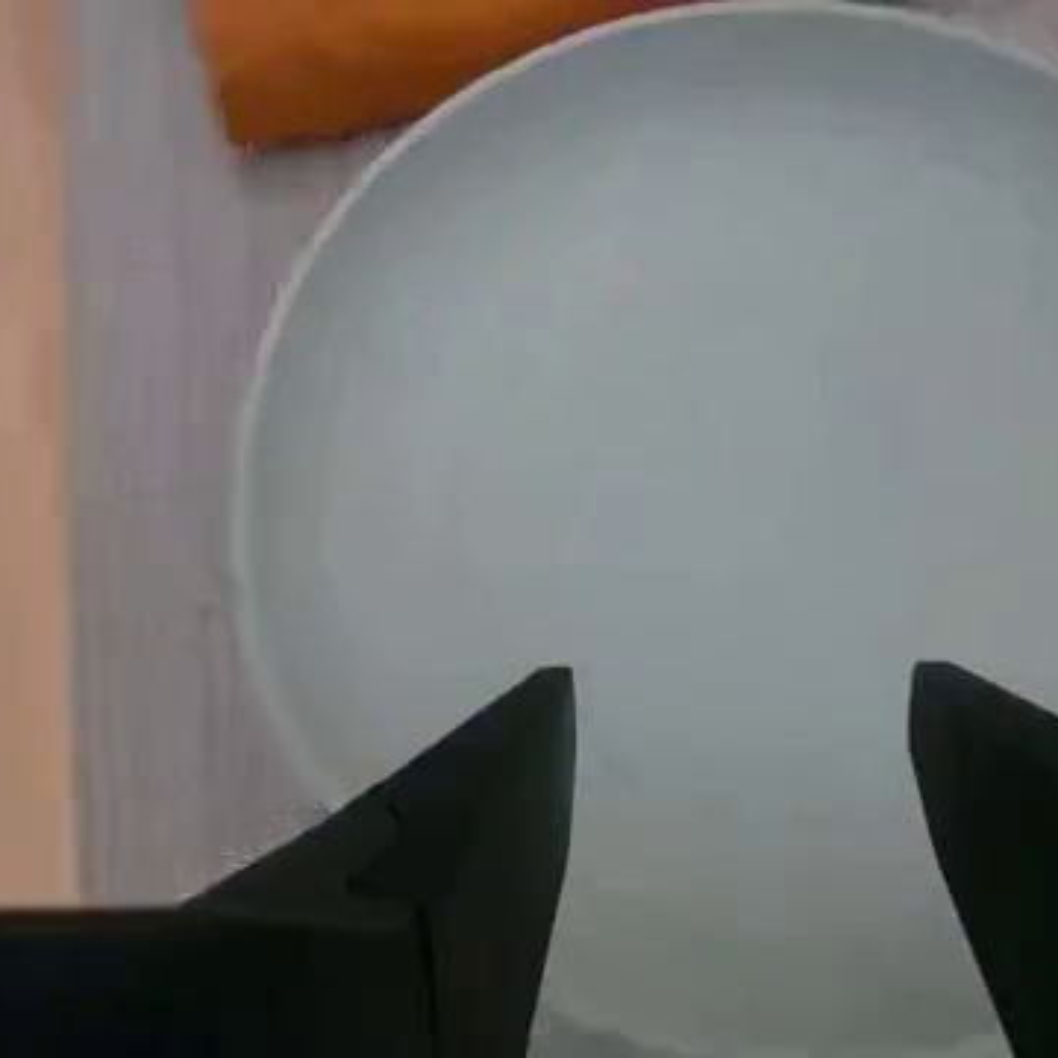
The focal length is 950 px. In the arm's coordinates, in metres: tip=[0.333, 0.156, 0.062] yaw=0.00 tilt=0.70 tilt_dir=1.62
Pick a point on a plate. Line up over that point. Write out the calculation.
Plate: pixel (797, 383)
Where the gripper would land: (724, 757)
Offset right in the picture ≈ 0.017 m
Offset up in the picture ≈ 0.075 m
Picture right, in the arm's axes = (cos(yaw), sin(yaw)) = (cos(0.00), sin(0.00)) = (1.000, 0.000)
Picture up, in the arm's axes = (-sin(yaw), cos(yaw)) = (0.000, 1.000)
Move = offset right · picture right + offset up · picture up = 0.017 · (1.000, 0.000) + 0.075 · (0.000, 1.000) = (0.017, 0.075) m
Goal = tip + move = (0.333, 0.156) + (0.017, 0.075) = (0.350, 0.231) m
Length of the move = √(0.017² + 0.075²) = 0.077 m
Already lined up (within 0.02 m)? 0.077 ≥ 0.02, so no
